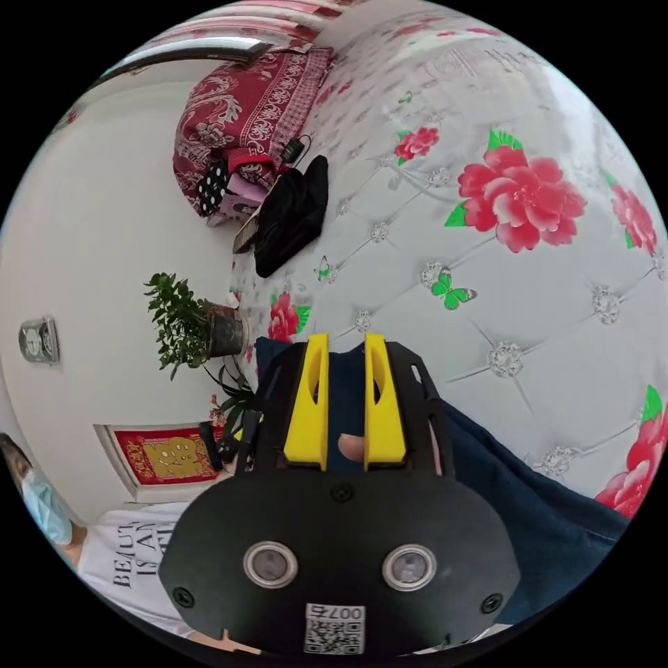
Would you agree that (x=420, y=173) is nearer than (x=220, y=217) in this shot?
Yes

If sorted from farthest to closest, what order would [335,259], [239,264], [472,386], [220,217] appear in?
[239,264] > [220,217] > [335,259] > [472,386]

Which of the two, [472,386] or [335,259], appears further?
[335,259]

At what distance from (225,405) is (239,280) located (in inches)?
37.49

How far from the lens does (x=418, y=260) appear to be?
26.7cm

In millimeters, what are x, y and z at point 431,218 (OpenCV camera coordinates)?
(146, -187, 242)

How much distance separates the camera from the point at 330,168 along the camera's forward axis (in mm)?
445

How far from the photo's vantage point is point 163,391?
1.140 meters

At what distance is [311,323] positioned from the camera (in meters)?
0.487

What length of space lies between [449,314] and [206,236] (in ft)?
5.269

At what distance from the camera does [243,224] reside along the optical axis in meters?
1.233

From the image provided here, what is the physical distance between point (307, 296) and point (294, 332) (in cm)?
11.6

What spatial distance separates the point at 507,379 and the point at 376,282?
0.252 metres

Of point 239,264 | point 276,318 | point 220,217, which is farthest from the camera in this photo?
point 239,264

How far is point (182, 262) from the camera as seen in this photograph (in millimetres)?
1070

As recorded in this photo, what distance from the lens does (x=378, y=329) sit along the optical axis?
0.326m

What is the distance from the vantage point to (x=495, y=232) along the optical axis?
173 mm

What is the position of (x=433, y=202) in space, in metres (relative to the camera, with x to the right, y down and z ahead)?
(0.152, -0.216, 0.236)

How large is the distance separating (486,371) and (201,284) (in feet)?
5.347

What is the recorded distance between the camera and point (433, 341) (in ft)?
0.821

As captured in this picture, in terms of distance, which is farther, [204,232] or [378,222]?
[204,232]

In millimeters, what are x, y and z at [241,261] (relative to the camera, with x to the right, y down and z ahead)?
(-648, -546, 1177)

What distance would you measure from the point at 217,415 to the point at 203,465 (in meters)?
1.175
